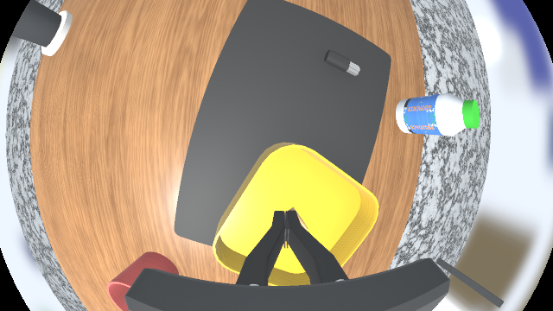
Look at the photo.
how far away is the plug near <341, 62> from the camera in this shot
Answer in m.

0.173m

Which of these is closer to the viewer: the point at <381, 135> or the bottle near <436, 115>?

the bottle near <436, 115>

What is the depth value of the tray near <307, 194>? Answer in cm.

19.7cm

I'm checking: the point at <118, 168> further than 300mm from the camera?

no

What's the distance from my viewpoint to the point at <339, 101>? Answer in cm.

19.2cm

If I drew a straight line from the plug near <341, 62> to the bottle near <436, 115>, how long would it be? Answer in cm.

12.4cm

